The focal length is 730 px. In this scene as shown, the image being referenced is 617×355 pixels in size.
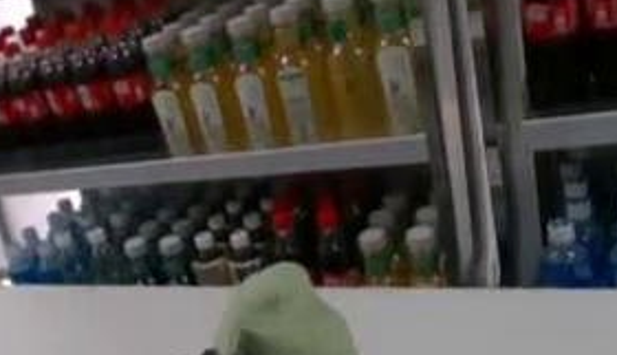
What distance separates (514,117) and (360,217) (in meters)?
0.302

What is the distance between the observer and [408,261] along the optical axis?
3.585 feet

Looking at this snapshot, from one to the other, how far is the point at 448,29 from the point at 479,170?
16.7cm

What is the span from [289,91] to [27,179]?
0.527m

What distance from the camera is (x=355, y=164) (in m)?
1.028

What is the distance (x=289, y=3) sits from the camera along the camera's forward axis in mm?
1053

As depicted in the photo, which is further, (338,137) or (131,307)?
(338,137)

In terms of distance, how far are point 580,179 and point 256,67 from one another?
488 millimetres

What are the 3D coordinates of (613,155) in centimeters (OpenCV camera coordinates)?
(43.7, -3.0, 112.6)

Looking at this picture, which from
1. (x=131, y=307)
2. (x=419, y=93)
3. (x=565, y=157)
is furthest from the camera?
(x=565, y=157)

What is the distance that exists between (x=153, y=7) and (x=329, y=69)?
0.368 meters

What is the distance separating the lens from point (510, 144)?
927 mm

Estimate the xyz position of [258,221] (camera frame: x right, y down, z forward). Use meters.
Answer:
(-0.085, 0.074, 1.207)

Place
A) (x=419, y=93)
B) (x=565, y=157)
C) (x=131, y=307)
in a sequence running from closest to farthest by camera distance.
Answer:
(x=131, y=307), (x=419, y=93), (x=565, y=157)

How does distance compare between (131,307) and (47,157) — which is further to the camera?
(47,157)

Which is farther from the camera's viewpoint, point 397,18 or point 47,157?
point 47,157

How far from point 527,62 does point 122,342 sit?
25.17 inches

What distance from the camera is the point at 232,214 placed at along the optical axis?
1274 millimetres

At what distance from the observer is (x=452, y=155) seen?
2.938ft

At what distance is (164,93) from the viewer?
1.119 metres

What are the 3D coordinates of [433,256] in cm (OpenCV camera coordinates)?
(17.0, 11.2, 105.2)

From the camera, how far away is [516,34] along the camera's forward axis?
0.918m

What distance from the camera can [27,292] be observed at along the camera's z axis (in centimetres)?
61.1
